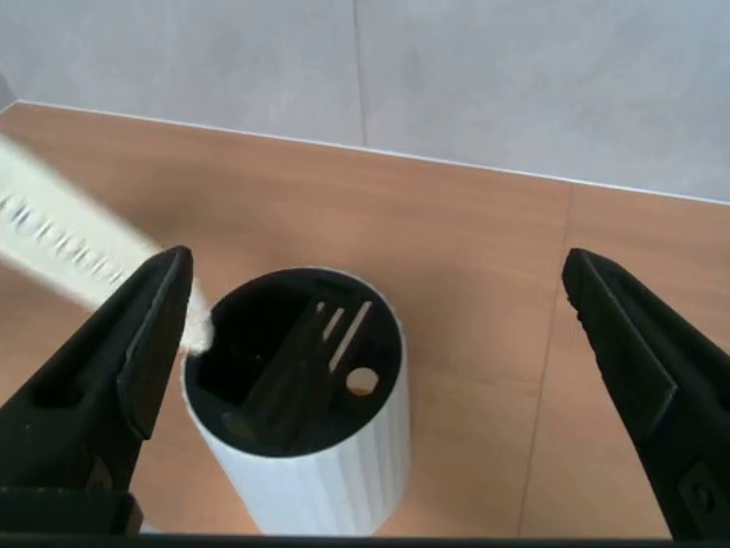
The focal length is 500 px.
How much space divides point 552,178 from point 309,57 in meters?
0.390

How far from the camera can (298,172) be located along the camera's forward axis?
794mm

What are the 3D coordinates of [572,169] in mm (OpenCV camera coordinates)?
(286, -144, 693)

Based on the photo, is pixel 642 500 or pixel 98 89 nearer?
pixel 642 500

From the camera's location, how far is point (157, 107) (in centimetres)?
88.7

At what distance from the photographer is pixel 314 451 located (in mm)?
294

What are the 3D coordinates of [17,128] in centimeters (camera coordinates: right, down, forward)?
(-71.1, -29.7, 96.8)

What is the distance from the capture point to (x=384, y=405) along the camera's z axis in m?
0.307

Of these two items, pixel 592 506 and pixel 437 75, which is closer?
pixel 592 506

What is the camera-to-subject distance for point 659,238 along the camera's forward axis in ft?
2.176

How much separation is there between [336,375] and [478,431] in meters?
0.237

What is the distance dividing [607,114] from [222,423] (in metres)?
0.583

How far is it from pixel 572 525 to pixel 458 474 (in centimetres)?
10.3

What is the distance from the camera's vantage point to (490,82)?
0.644 m

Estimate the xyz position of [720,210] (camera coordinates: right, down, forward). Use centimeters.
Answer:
(46.8, -8.3, 66.5)

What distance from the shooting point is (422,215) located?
0.725m

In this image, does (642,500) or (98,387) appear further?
(642,500)

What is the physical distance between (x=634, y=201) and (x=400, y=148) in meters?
0.338

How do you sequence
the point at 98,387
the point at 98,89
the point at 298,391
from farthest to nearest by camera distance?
the point at 98,89, the point at 298,391, the point at 98,387

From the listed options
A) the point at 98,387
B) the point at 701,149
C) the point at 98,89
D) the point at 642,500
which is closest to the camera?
the point at 98,387

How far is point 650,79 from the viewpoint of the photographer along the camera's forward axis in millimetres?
581

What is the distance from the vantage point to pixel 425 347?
22.42 inches

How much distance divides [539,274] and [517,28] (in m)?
0.298
